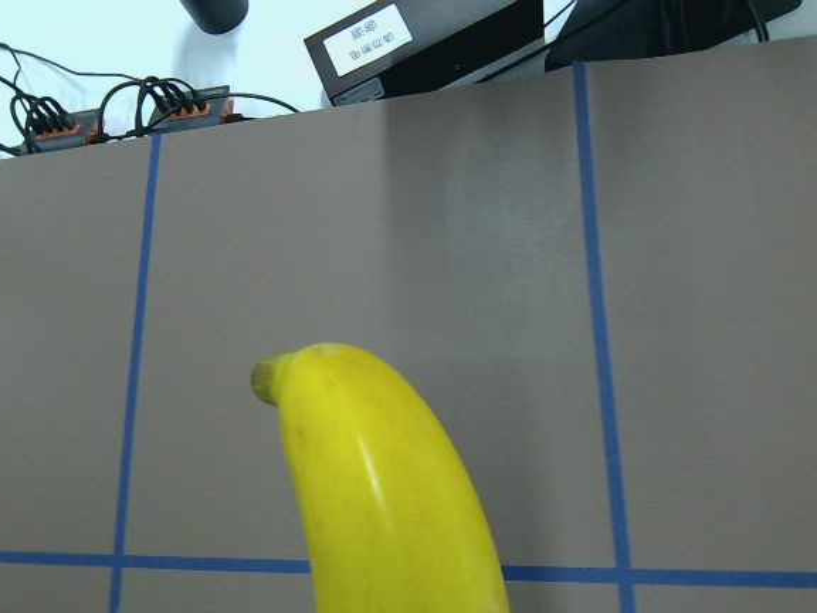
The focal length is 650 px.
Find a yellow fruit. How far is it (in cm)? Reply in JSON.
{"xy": [412, 602], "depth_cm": 12.9}
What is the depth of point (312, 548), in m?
0.147
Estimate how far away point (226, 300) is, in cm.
58.4
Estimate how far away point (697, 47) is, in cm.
58.8
